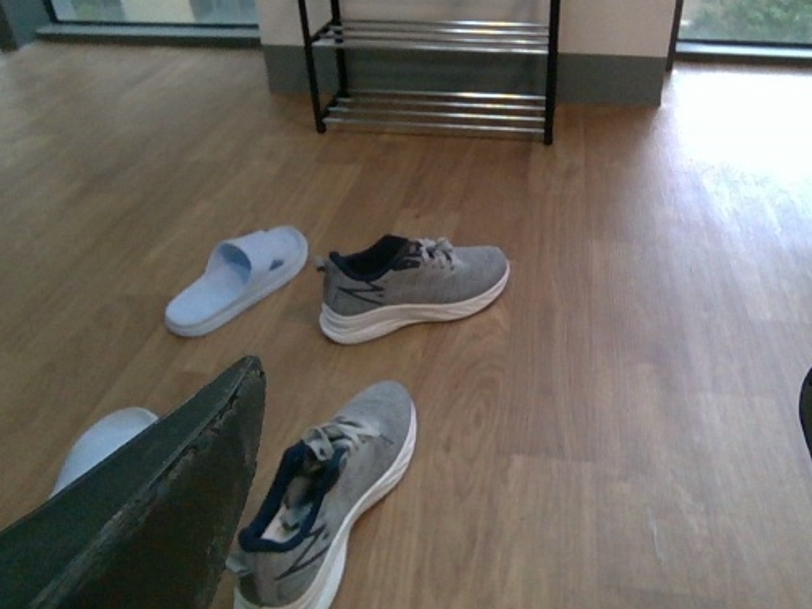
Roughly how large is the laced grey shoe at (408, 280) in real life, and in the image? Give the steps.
Real span ≈ 26.1 cm
Edges: (323, 301), (506, 257)
Apparent span = √((506 − 323)² + (301 − 257)²) = 188 px
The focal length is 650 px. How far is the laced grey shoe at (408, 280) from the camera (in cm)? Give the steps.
Depth = focal length × real span ÷ apparent span = 650 × 26.1 ÷ 188 = 90.2 cm
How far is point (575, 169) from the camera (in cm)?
126.0
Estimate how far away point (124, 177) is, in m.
1.23
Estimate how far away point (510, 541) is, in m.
0.61
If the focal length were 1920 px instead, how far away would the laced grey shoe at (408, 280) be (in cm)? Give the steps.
Depth = focal length × real span ÷ apparent span = 1920 × 26.1 ÷ 188 = 266.6 cm
